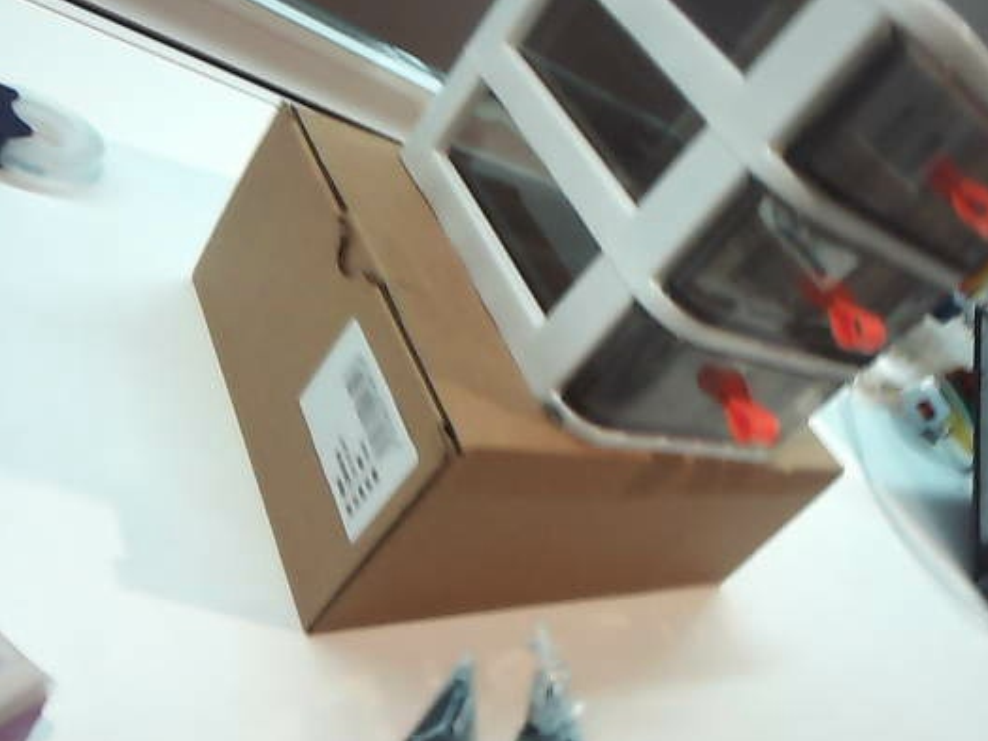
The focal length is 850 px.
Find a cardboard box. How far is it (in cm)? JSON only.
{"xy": [506, 513], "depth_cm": 27.4}
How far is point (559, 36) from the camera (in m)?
0.316
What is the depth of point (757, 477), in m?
0.364
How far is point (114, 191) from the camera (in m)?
0.370
